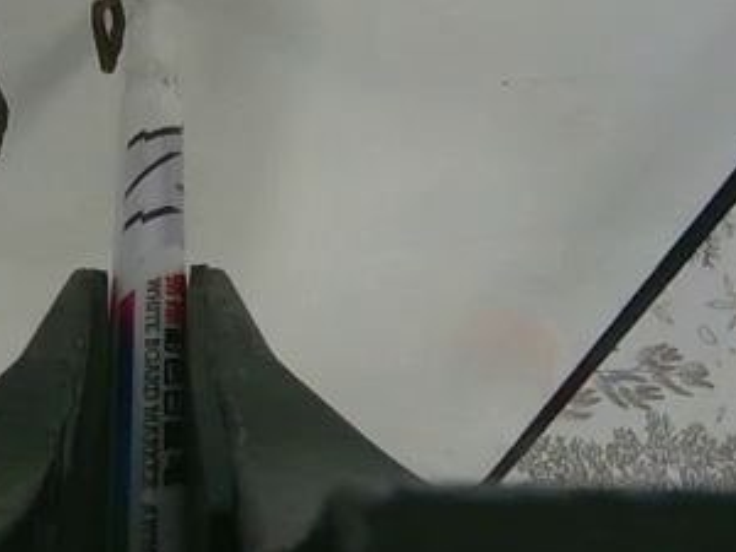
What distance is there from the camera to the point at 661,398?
1.530ft

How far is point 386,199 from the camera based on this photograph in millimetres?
243

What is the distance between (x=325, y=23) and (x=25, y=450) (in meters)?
0.128

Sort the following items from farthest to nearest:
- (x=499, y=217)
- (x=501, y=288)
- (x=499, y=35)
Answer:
1. (x=501, y=288)
2. (x=499, y=217)
3. (x=499, y=35)

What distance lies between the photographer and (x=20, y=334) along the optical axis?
272mm

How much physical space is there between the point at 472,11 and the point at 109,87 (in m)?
0.069

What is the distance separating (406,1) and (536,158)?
0.194 ft

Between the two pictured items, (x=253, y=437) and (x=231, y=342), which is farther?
(x=231, y=342)

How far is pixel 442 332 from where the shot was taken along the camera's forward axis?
302 millimetres

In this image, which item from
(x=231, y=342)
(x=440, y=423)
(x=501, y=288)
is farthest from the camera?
(x=440, y=423)

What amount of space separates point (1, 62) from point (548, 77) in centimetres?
10.5

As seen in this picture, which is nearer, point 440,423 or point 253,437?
point 253,437

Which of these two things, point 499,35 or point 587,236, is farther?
point 587,236

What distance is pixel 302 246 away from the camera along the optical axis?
256 millimetres

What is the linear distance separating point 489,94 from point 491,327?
3.93 inches

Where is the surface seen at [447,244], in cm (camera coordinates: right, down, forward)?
(1.8, -0.8, 26.2)

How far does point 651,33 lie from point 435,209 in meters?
0.063

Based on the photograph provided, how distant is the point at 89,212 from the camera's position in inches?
9.01

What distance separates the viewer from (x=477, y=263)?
0.893 feet

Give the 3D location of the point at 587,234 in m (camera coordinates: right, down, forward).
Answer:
(0.050, -0.010, 0.265)

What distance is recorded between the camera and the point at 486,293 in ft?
0.932

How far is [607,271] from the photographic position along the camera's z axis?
281 millimetres

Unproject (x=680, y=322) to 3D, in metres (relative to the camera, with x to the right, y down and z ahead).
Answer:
(0.125, 0.018, 0.473)
